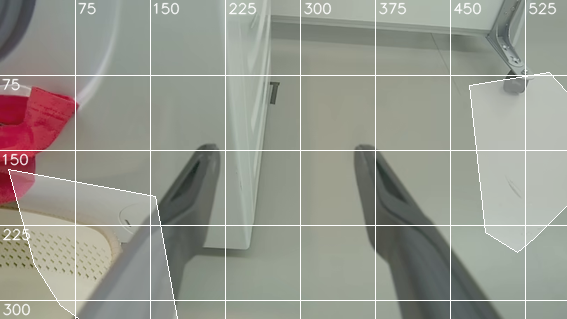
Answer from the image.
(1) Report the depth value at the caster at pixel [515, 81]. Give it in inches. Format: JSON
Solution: {"result_in": 30.0}
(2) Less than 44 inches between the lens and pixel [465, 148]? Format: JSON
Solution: {"result": true}
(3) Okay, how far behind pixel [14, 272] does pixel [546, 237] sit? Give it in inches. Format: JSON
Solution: {"result_in": 3.9}
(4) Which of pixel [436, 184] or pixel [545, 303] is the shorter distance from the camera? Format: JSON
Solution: {"result": "pixel [545, 303]"}
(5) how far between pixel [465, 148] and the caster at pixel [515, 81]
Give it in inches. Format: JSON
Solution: {"result_in": 9.8}
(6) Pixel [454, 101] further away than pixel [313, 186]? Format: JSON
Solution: {"result": true}
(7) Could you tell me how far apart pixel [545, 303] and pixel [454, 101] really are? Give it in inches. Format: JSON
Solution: {"result_in": 16.5}
